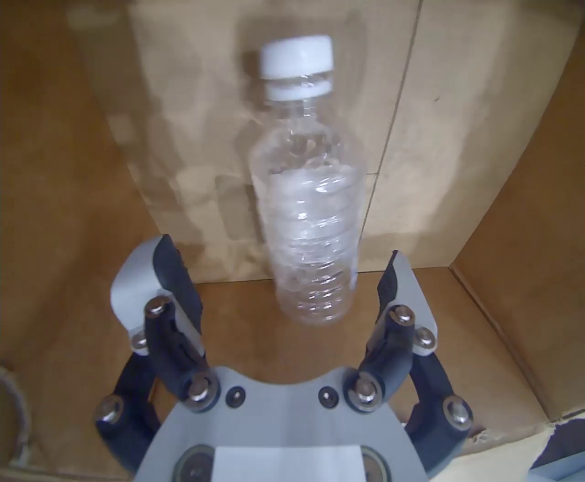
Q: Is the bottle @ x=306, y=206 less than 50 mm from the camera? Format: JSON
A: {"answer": false}
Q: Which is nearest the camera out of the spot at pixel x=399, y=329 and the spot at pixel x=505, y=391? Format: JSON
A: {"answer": "spot at pixel x=399, y=329"}
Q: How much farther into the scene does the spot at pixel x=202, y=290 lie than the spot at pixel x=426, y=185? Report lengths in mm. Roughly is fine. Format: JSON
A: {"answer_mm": 46}
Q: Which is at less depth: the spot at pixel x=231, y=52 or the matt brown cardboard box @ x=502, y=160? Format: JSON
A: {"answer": "spot at pixel x=231, y=52"}
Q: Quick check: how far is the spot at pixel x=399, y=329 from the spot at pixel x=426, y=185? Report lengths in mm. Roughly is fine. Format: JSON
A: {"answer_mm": 137}
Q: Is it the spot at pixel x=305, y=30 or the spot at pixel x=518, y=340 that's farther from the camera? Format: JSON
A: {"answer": "spot at pixel x=518, y=340"}
